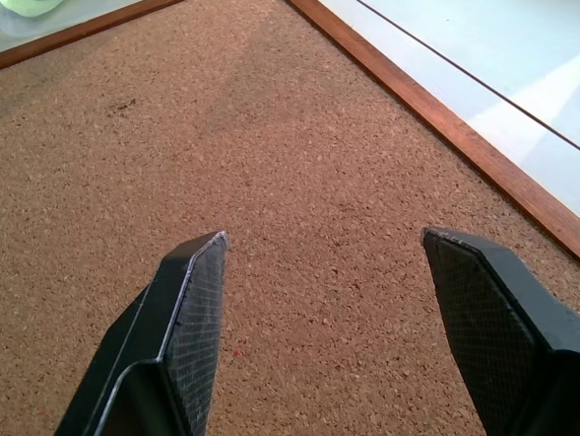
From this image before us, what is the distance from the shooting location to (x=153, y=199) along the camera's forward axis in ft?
0.717

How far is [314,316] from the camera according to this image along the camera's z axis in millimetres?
177

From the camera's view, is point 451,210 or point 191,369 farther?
point 451,210

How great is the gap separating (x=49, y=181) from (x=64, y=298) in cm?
8.1

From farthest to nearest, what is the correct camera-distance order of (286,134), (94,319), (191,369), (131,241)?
(286,134), (131,241), (94,319), (191,369)

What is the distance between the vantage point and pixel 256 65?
0.902 ft

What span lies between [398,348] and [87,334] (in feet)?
0.468

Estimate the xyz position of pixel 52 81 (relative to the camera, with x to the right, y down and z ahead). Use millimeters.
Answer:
(-175, -101, 282)

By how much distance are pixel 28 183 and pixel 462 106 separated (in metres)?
0.280

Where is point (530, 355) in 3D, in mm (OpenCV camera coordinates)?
(38, 22, 61)

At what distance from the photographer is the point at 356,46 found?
27.6 cm

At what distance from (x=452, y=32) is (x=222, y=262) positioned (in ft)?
0.936

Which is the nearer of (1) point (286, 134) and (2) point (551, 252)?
(2) point (551, 252)

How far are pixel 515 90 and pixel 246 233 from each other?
20.8cm

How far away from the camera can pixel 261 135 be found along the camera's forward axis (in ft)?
0.785

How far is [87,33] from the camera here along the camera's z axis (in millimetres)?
312

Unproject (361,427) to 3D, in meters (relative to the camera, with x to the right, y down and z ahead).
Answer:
(0.029, 0.083, 0.151)

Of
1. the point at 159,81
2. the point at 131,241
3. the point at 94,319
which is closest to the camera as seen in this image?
the point at 94,319

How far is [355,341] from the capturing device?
0.556 ft

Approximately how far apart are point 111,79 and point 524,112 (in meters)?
0.286

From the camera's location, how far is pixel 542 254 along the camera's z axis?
185 mm

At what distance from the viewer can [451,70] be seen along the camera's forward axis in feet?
0.903

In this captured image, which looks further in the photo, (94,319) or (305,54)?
(305,54)
